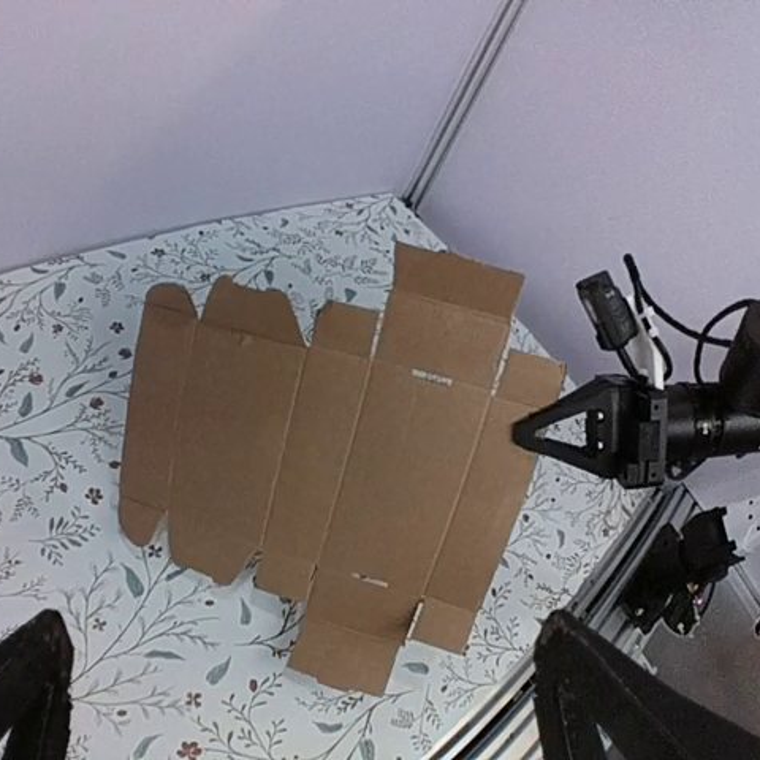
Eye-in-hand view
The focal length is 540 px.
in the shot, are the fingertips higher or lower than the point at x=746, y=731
The fingertips are higher in the shot.
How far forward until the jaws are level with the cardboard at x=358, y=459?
The cardboard at x=358, y=459: 266 mm.
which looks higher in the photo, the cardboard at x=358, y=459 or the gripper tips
In the photo, the cardboard at x=358, y=459 appears higher than the gripper tips.
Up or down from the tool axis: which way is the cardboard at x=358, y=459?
Shift down.
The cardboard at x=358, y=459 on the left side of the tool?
no
